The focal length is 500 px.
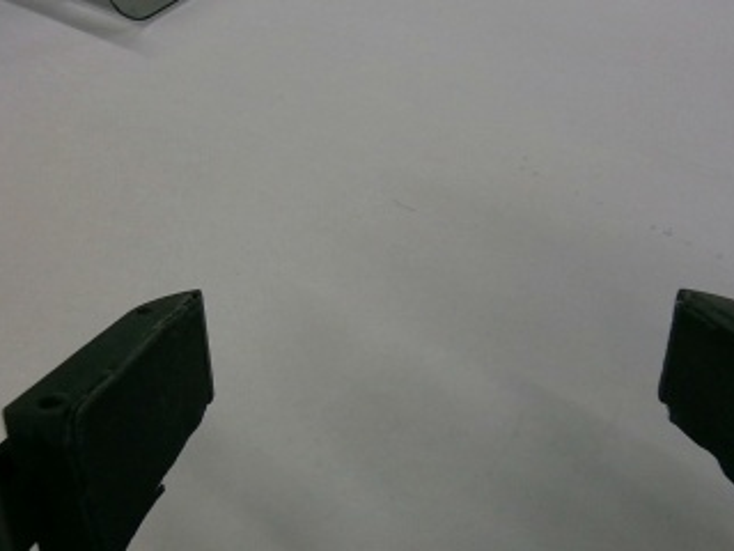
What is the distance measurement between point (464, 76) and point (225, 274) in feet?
0.413

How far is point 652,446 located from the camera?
0.369ft

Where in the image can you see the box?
(141, 8)

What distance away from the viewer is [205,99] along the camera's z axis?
0.205m

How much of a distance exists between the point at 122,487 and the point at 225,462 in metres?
0.055

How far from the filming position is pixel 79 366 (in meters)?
0.067

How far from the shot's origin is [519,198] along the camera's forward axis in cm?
16.1

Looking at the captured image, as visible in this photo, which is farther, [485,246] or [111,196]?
[111,196]

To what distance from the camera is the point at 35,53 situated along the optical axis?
0.236 metres

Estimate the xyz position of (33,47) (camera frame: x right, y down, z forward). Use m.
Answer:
(-0.156, -0.107, 0.240)

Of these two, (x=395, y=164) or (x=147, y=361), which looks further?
(x=395, y=164)

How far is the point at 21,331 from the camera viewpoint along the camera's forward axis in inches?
5.74

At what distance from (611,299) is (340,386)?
78 millimetres

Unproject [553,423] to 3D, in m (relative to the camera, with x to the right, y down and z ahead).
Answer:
(0.045, 0.036, 0.117)

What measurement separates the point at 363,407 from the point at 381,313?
0.028 m

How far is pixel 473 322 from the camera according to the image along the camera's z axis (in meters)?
0.135

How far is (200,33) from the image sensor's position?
23.7 cm
